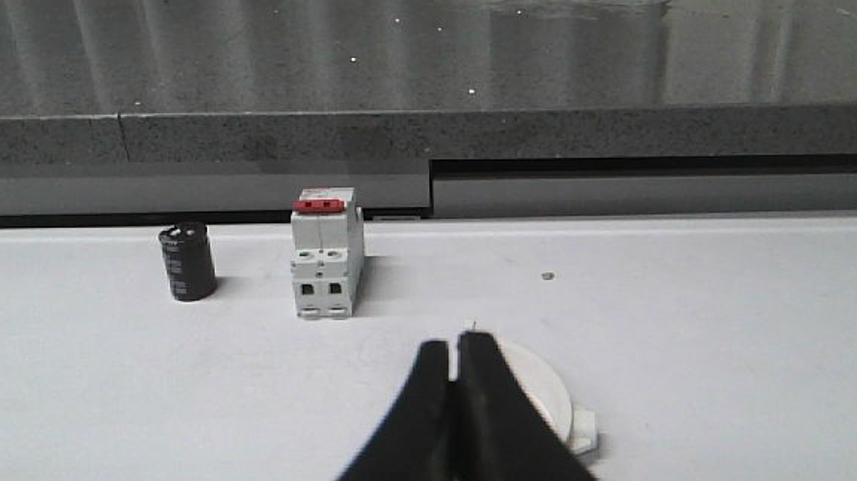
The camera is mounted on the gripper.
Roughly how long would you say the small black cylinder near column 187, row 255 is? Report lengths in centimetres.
5.3 cm
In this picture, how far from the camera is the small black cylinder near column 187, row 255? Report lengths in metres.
0.484 m
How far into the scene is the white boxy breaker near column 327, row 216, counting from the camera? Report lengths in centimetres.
45.9 cm
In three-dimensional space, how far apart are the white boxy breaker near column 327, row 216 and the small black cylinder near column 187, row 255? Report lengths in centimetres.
10.2 cm
